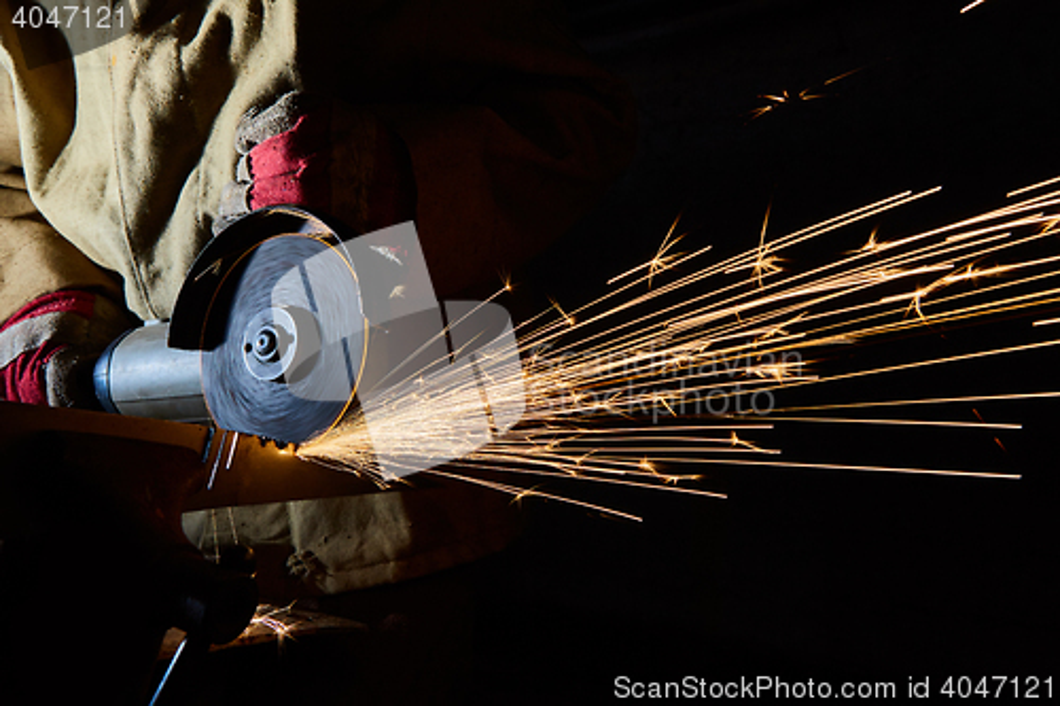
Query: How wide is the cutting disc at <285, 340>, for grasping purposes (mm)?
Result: About 117 millimetres
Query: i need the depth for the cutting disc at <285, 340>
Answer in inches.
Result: About 14.6 inches
